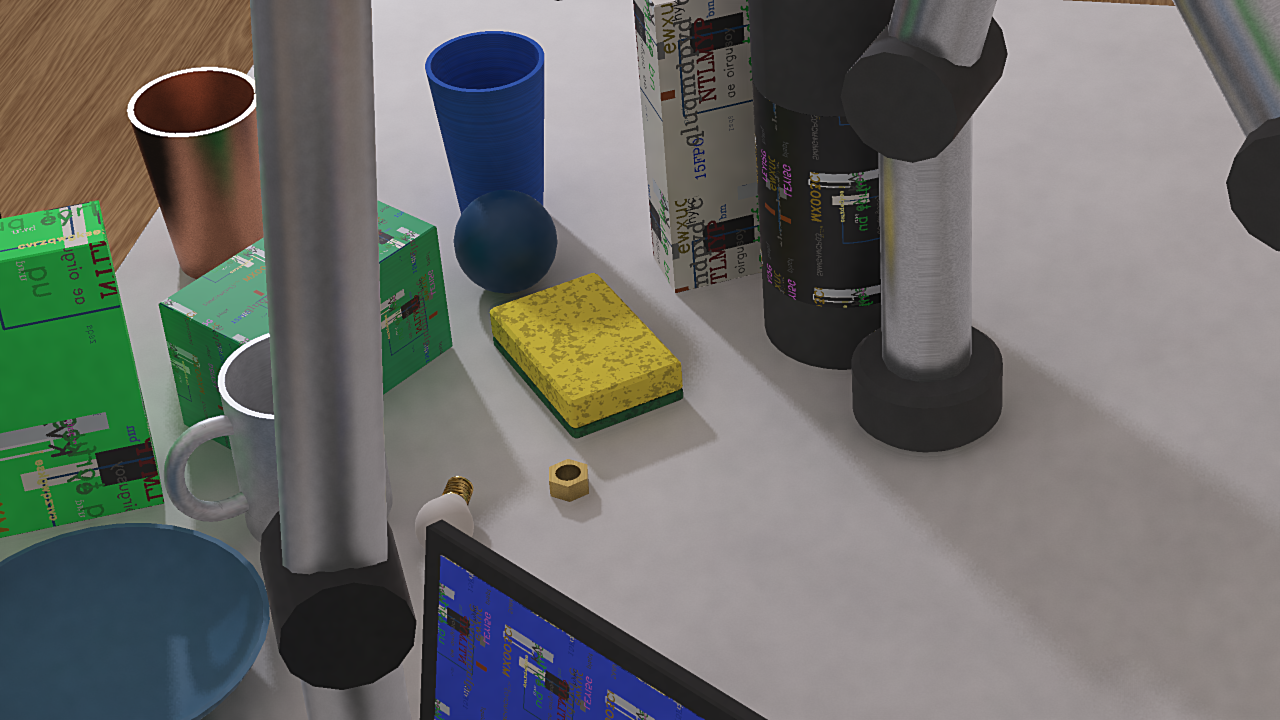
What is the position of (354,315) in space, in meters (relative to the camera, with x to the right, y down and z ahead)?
(-0.105, -0.016, 1.000)

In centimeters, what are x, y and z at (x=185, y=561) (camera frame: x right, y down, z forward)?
(-21.8, 9.7, 130.0)

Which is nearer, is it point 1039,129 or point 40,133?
point 1039,129

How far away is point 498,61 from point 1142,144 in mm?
376

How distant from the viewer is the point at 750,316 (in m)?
1.463

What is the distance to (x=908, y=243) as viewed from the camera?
1302 millimetres

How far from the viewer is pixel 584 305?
1.440 metres

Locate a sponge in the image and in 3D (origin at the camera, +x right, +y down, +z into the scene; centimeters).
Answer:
(586, 355), at (-2.8, -0.2, 140.4)

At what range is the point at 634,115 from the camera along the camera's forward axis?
1.638 meters

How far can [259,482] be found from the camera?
4.293ft

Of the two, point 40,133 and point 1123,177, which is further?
point 40,133

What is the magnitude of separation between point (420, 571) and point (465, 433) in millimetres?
108

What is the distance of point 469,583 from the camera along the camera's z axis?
1005mm

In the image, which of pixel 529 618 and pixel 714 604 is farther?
pixel 714 604

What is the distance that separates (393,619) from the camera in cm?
107.4

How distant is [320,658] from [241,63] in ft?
8.631

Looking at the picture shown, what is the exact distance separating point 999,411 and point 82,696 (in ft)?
1.550

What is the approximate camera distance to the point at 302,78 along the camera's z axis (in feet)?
3.076
